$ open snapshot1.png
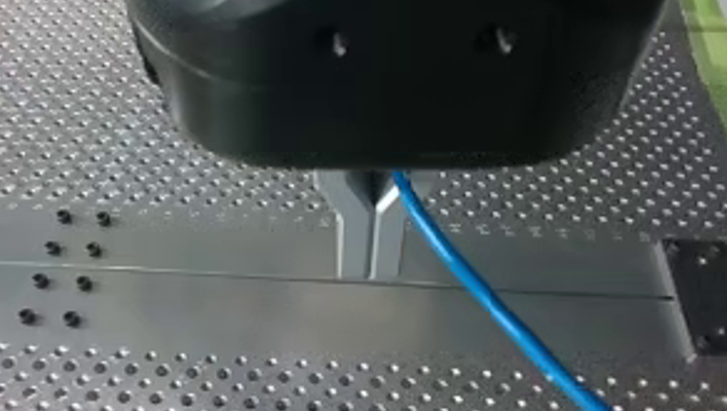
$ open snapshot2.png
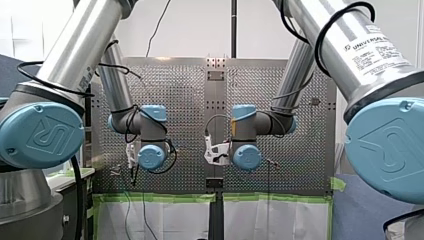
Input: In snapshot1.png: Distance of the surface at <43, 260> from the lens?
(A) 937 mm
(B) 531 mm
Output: B
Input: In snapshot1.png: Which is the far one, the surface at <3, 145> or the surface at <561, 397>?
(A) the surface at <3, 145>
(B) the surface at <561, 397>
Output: A
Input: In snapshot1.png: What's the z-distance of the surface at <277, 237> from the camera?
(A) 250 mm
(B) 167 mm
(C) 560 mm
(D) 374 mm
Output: C
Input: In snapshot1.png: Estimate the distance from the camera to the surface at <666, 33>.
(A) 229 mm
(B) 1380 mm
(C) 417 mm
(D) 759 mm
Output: D
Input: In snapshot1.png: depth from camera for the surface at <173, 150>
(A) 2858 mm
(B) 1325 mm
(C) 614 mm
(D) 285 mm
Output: C
